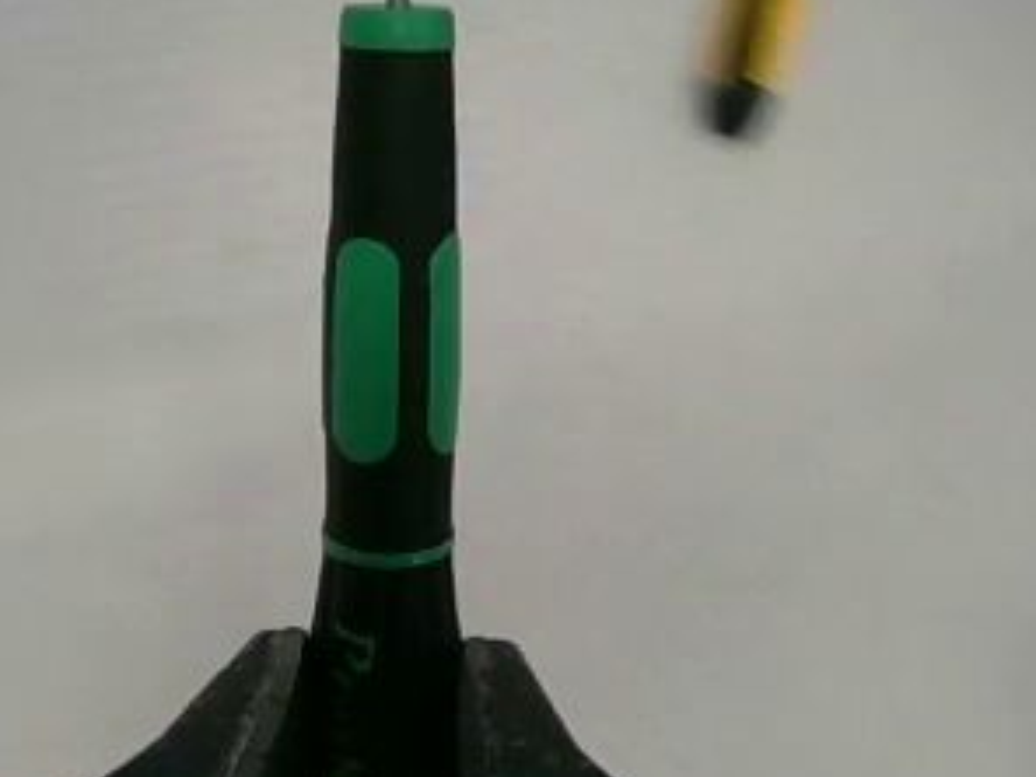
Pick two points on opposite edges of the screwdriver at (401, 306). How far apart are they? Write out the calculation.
True size ≈ 1.2 cm
Edges: (324, 304), (460, 308)
Size in pixels = √((460 − 324)² + (308 − 304)²) = 136 px
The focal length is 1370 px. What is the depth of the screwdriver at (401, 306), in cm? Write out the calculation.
Depth = focal length × true size ÷ size in pixels = 1370 × 1.2 ÷ 136 = 12.1 cm
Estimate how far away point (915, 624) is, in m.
0.333
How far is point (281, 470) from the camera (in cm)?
25.9
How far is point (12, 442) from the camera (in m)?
0.238
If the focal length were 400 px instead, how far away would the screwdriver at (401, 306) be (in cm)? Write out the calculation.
Depth = focal length × true size ÷ size in pixels = 400 × 1.2 ÷ 136 = 3.5 cm
